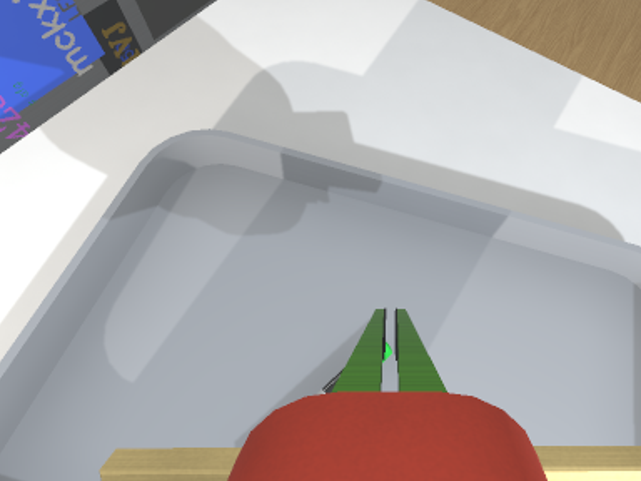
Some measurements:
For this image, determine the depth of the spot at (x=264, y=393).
21 centimetres
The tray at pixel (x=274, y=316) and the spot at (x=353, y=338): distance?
4 centimetres
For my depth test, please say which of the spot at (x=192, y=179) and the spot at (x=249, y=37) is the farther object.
The spot at (x=249, y=37)
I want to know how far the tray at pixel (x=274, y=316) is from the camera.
22 centimetres
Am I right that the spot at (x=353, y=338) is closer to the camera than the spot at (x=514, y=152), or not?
Yes
